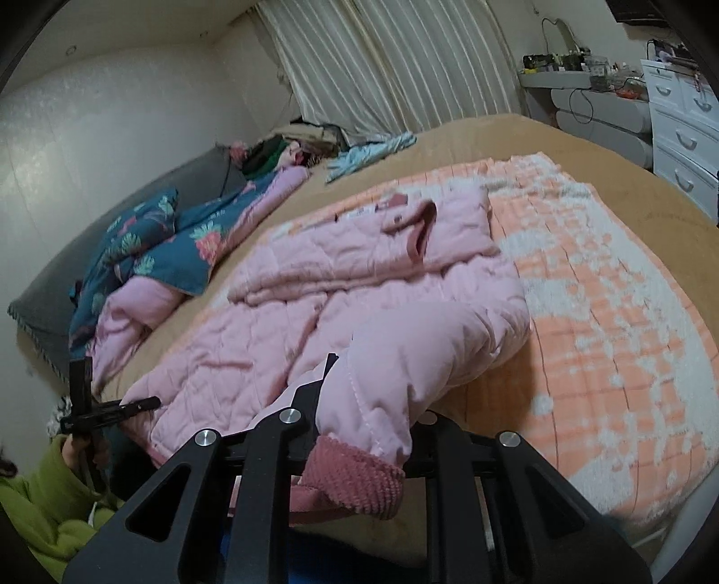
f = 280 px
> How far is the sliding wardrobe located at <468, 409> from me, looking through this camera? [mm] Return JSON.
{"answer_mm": null}
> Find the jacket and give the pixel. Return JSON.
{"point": [315, 288]}
